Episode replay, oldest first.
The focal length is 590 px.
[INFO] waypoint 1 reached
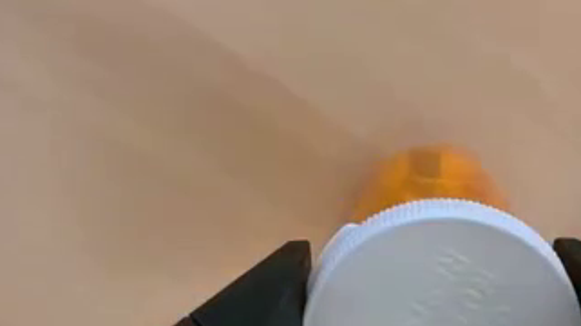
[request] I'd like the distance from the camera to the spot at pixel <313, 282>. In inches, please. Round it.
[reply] About 4 inches.
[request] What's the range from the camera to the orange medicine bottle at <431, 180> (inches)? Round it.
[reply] 6 inches from the camera.
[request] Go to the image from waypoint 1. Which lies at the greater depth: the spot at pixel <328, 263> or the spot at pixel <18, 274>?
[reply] My answer is the spot at pixel <18, 274>.
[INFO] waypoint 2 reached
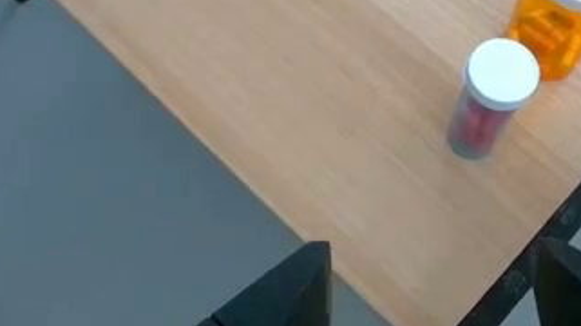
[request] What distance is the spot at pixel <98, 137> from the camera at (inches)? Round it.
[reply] It's about 18 inches away.
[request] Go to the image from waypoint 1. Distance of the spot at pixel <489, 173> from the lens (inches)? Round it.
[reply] About 6 inches from the camera.
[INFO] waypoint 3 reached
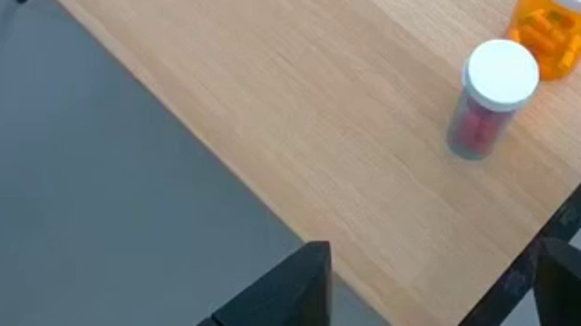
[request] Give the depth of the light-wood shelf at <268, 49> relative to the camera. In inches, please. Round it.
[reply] Its depth is about 11 inches.
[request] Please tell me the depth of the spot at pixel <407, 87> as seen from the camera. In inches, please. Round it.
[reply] The depth is 11 inches.
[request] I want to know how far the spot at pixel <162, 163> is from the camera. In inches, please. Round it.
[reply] Close to 17 inches.
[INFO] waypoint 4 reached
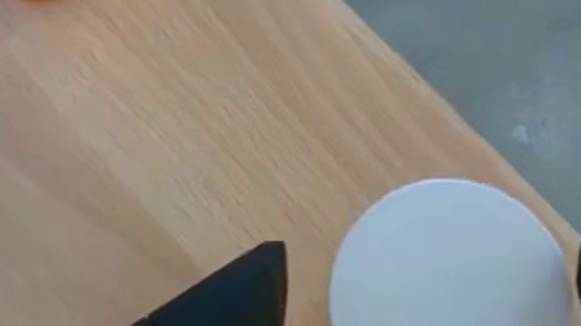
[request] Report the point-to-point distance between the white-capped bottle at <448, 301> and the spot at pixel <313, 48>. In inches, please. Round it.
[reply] ~4 inches
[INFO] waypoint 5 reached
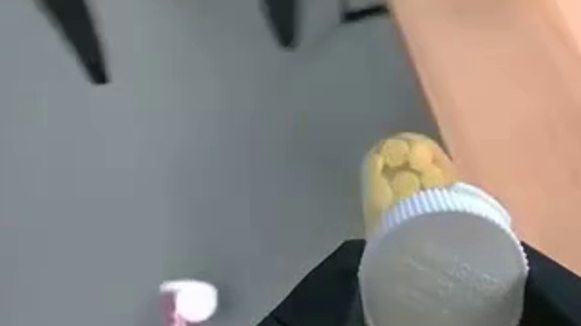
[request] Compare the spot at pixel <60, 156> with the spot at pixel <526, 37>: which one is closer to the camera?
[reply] The spot at pixel <526, 37> sits closer.
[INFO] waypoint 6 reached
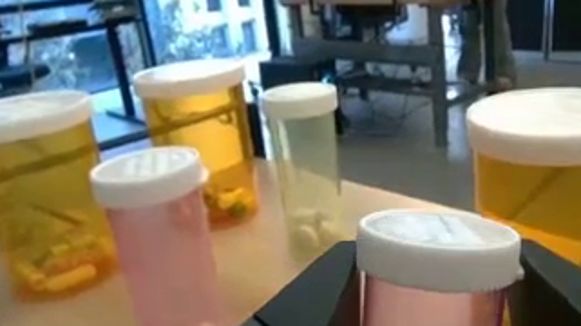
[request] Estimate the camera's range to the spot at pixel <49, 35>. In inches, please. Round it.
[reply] About 154 inches from the camera.
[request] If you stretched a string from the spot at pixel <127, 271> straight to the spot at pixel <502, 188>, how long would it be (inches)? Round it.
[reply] About 4 inches, straight-line.
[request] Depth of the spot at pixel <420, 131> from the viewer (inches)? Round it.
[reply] Estimated at 136 inches.
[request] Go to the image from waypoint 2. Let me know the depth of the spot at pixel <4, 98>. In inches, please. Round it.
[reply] It's roughly 18 inches from the lens.
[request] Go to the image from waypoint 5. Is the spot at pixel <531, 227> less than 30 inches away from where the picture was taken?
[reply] yes
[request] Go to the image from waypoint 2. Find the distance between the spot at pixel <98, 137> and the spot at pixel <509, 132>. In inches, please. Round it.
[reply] Somewhere around 12 inches.
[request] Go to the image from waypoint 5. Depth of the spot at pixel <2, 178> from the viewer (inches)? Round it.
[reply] Somewhere near 20 inches.
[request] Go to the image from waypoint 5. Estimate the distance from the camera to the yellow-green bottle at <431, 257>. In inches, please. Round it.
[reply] It's roughly 3 inches from the lens.
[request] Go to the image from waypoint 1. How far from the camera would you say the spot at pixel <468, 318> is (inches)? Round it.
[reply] The depth is 3 inches.
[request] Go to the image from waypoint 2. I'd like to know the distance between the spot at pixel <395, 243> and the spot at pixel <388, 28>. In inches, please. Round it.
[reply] 4 inches or so.
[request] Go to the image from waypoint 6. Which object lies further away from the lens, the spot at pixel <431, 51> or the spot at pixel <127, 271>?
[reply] The spot at pixel <431, 51> lies farther out.
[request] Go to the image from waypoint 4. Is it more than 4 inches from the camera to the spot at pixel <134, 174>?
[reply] yes
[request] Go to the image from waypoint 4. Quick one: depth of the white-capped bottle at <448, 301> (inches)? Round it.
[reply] Roughly 4 inches from the viewpoint.
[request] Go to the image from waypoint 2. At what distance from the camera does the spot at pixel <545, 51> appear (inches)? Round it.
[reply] About 10 inches.
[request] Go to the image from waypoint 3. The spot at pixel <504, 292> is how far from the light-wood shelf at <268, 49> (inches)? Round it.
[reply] It's about 6 inches.
